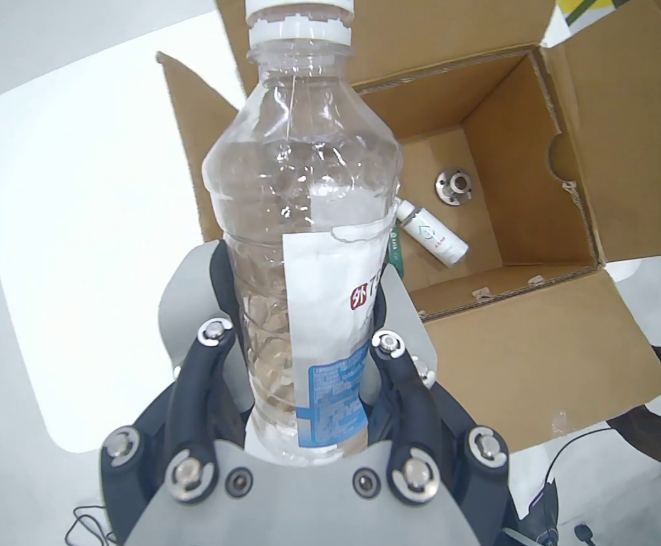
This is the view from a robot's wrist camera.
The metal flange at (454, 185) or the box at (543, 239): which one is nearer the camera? The box.
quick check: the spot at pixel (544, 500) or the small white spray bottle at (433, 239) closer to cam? The small white spray bottle at (433, 239).
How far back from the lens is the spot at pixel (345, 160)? 8.2 centimeters.
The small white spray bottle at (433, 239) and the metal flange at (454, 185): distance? 8.8 centimeters.
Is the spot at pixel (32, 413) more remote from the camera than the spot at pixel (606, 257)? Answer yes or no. Yes.
